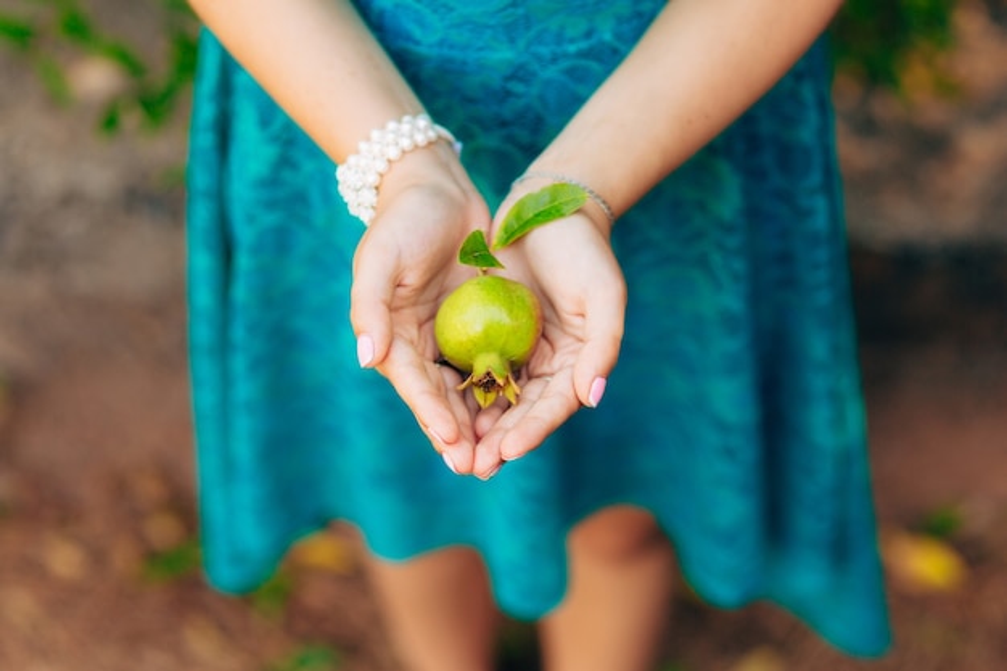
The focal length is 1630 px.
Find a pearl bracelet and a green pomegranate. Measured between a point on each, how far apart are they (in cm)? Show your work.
Pearl bracelet: at (382, 158), depth ≈ 79.2 cm
Green pomegranate: at (489, 333), depth ≈ 74.9 cm
Offset in the image plane ≈ 10.0 cm
Depth offset = 79.2 - 74.9 = 4.3 cm
Distance = sqrt(offset in the image plane^2 + depth offset^2) = sqrt(10.0^2 + 4.3^2) = 10.9 cm
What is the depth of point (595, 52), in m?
0.826
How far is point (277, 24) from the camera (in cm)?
80.2
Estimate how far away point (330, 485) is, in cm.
101.7
